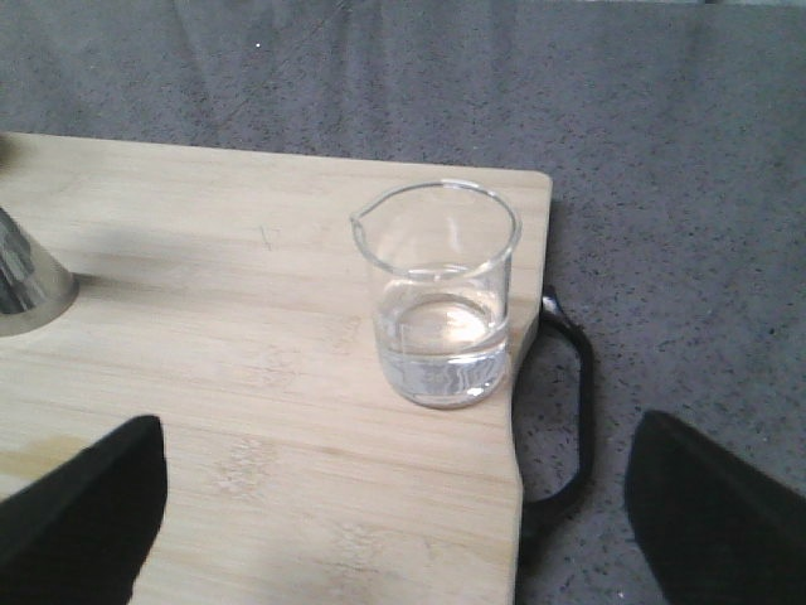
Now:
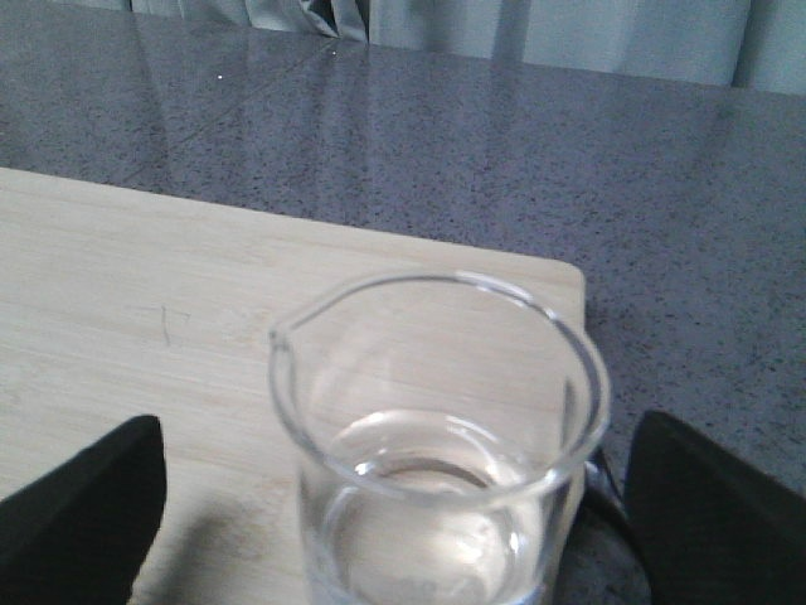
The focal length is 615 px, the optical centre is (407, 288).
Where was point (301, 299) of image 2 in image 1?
[351, 214]
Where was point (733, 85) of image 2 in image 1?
[706, 2]
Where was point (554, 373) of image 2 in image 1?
[525, 245]
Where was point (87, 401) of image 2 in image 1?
[229, 284]
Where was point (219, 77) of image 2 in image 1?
[257, 45]
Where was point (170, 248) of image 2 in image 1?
[255, 188]
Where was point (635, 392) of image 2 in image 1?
[588, 257]
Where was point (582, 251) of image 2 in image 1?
[558, 163]
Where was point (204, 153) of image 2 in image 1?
[258, 114]
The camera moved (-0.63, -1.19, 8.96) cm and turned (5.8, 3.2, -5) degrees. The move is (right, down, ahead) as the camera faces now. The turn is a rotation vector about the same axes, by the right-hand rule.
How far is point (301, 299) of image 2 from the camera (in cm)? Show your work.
Match in image 1: (351, 214)
Lens distortion: small
With the camera's turn undone = (351, 214) rotated by (-5.8, -3.2, 5) degrees = (321, 270)
Parallax in y = 270 − 299 = -29 px
Pixels from centre = 270 − 288 = -18 px
Depth = (focal length × move down − pixels from centre × move ahead) / parallax = (615 × (-1.19) − (-18) × 8.96) / (-29) = (-731.85 − (-161.28)) / (-29) = -570.57 / (-29) = 19.7 cm
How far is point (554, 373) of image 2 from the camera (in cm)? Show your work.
Match in image 1: (525, 245)
Lens distortion: small
With the camera's turn undone = (525, 245) rotated by (-5.8, -3.2, 5) degrees = (490, 316)
Parallax in x = 490 − 554 = -64 px
Pixels from centre = 490 − 407 = 83 px
Depth = (focal length × move right − pixels from centre × move ahead) / parallax = (615 × (-0.63) − 83 × 8.96) / (-64) = (-387.45 − 743.68) / (-64) = -1131.13 / (-64) = 17.7 cm
